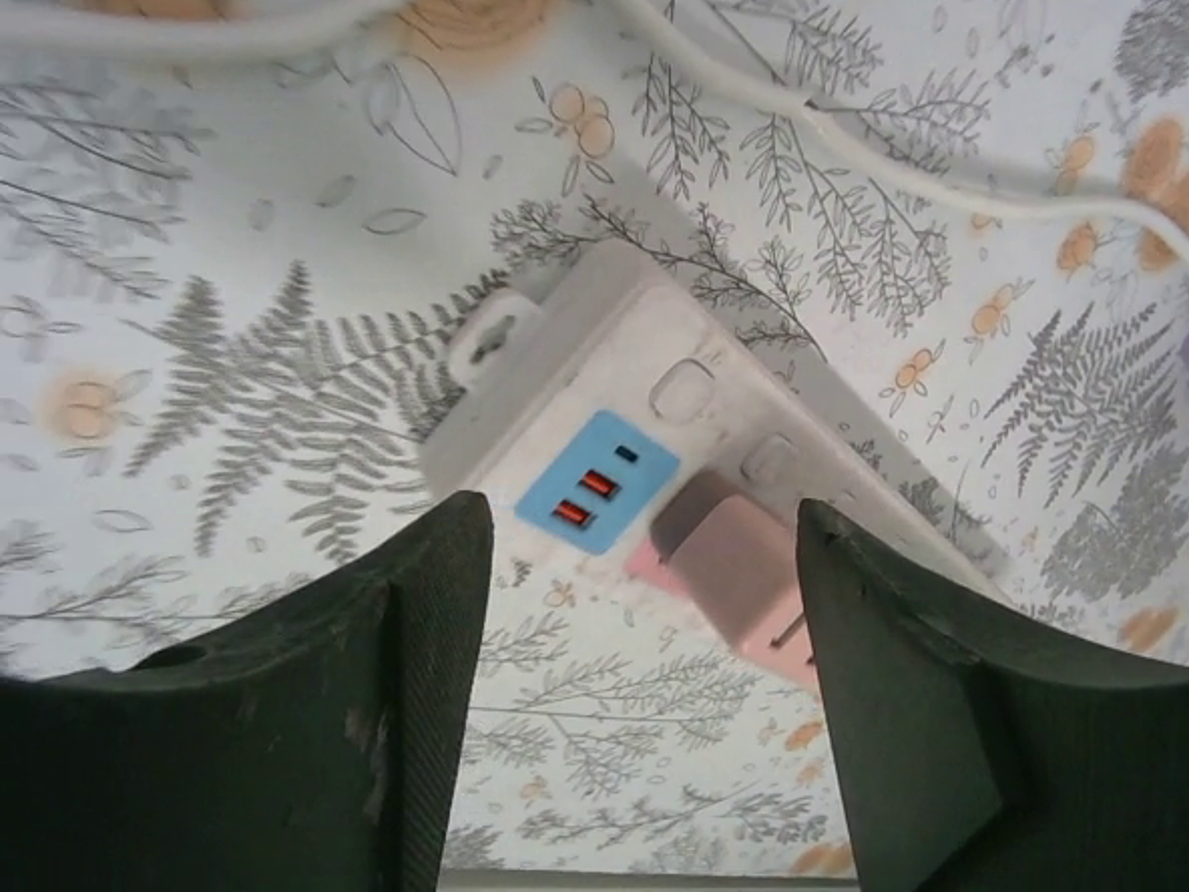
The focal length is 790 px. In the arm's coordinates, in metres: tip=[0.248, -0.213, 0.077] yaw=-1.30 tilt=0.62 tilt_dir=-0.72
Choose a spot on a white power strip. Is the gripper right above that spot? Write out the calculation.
White power strip: pixel (587, 380)
Where the gripper would land: (554, 416)
Gap right in the image ≈ 0.008 m
Gap up in the image ≈ 0.007 m
Image right, in the arm's axes = (cos(yaw), sin(yaw)) = (cos(-1.30), sin(-1.30)) = (0.267, -0.964)
Image up, in the arm's axes = (-sin(yaw), cos(yaw)) = (0.964, 0.267)
Move = gap right × image right + gap up × image up = 0.008 × (0.267, -0.964) + 0.007 × (0.964, 0.267) = (0.009, -0.006) m
New position = tip + move = (0.248, -0.213) + (0.009, -0.006) = (0.257, -0.219) m
Length of the move = √(0.009² + (-0.006)²) = 0.011 m
Lined up (within 0.02 m)? 0.011 < 0.02, so yes
